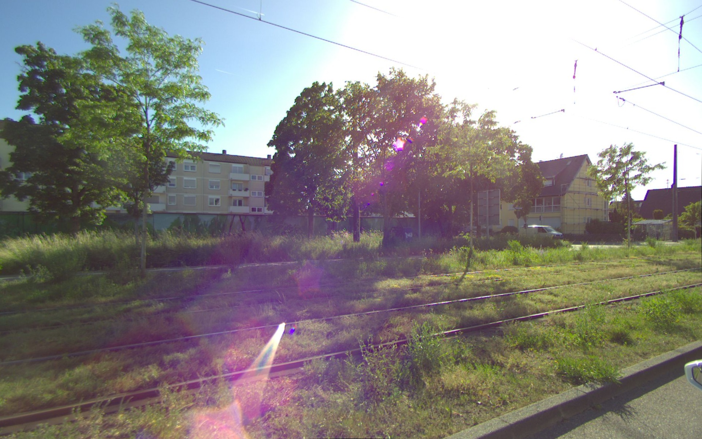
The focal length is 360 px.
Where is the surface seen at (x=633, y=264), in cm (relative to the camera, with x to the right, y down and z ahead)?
(1049, 152, 1348)

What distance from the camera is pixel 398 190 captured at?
861 inches

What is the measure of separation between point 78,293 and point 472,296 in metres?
8.22

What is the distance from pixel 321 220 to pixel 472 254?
1896 cm

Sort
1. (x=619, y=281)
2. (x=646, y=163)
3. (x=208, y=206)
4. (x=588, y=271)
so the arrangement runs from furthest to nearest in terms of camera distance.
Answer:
(x=208, y=206) > (x=646, y=163) > (x=588, y=271) > (x=619, y=281)

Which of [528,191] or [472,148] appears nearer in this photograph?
[472,148]

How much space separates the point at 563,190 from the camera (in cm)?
4787

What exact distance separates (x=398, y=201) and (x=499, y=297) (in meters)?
15.8

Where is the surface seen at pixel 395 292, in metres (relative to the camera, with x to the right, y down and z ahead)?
(0.90, 1.46, 7.83)

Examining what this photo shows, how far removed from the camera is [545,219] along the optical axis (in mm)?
52217

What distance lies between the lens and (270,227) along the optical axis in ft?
95.8

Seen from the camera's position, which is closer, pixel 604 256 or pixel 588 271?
pixel 588 271

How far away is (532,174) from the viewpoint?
3702 centimetres

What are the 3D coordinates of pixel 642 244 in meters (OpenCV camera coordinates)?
(16.92, 1.27, 21.08)

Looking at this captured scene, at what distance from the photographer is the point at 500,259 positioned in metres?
13.8

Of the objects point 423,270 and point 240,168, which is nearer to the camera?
point 423,270

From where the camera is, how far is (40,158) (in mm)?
17798

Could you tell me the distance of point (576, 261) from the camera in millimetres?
14920

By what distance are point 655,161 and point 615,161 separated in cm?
203

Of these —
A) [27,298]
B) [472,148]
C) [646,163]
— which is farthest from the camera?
[646,163]

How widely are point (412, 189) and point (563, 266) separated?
11.4 metres

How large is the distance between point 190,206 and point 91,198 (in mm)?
44361

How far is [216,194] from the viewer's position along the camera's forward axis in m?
64.1
